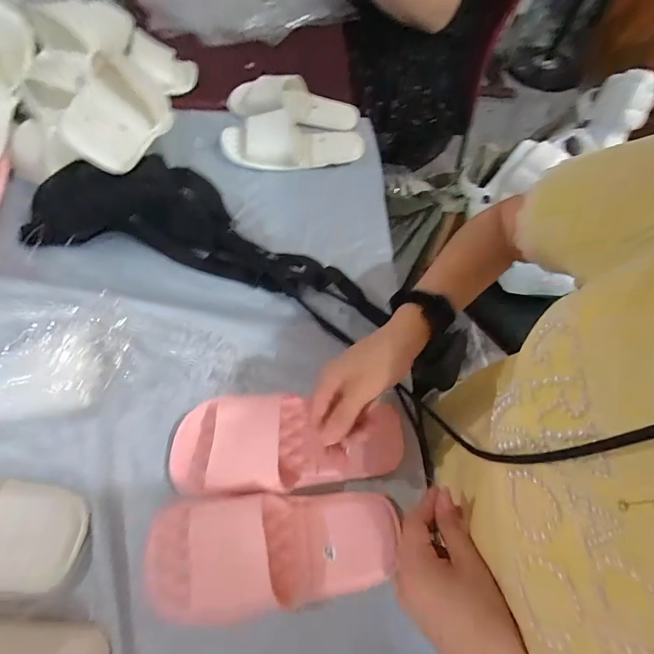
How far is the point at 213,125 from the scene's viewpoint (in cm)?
65.9

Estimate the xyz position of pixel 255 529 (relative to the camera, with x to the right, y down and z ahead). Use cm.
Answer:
(-6.3, 17.8, 31.1)

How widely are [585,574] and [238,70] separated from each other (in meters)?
0.930

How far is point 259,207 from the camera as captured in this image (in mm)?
541

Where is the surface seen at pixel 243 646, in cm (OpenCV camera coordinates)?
(-8.8, 33.7, 37.2)

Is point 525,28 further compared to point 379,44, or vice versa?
point 525,28

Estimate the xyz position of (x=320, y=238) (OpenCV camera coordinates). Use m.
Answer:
(-0.009, -0.128, 0.512)

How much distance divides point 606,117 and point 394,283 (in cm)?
64.4

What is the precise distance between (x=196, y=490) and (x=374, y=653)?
26.7 cm

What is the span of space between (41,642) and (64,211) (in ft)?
1.554

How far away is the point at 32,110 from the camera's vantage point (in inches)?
20.41

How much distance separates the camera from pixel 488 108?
1894 mm

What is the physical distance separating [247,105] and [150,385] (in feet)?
1.810

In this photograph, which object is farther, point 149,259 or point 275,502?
point 149,259

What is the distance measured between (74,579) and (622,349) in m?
0.459

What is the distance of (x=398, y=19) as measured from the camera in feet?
2.773

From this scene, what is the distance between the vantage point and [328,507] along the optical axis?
34.7 centimetres

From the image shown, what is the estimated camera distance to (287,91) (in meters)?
0.657

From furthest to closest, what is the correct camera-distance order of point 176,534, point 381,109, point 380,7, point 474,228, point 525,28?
point 525,28, point 381,109, point 380,7, point 474,228, point 176,534

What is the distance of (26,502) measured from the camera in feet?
1.104

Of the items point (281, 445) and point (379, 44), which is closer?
point (281, 445)

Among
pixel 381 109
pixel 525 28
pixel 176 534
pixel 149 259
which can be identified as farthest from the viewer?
pixel 525 28

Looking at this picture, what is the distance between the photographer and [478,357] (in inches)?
47.46
